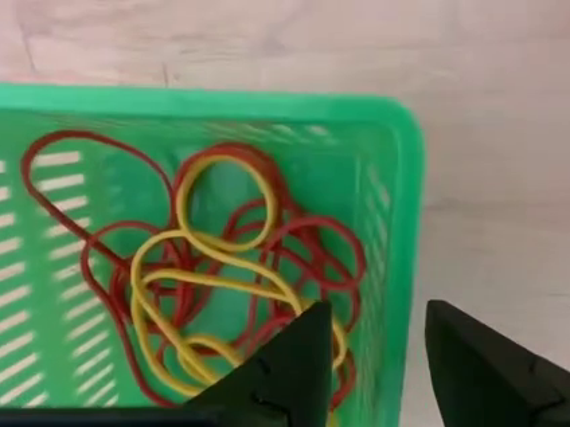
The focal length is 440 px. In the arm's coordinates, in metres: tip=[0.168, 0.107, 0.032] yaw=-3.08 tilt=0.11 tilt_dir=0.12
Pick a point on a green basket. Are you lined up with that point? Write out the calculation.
Green basket: at (15, 333)
Where the gripper would land: (385, 258)
Offset right in the image: about -0.107 m
Offset up in the image: about -0.014 m
Image right, in the arm's axes = (cos(yaw), sin(yaw)) = (cos(-3.08), sin(-3.08)) = (-0.998, -0.062)
Image up, in the arm's axes = (-sin(yaw), cos(yaw)) = (0.062, -0.998)
Move = offset right * image right + offset up * image up = -0.107 * (-0.998, -0.062) + (-0.014) * (0.062, -0.998) = (0.106, 0.021) m
Target = tip + move = (0.168, 0.107) + (0.106, 0.021) = (0.274, 0.128) m
Distance to move = sqrt(0.106^2 + 0.021^2) = 0.108 m
Lined up (within 0.02 m)? 0.108 >= 0.02, so no
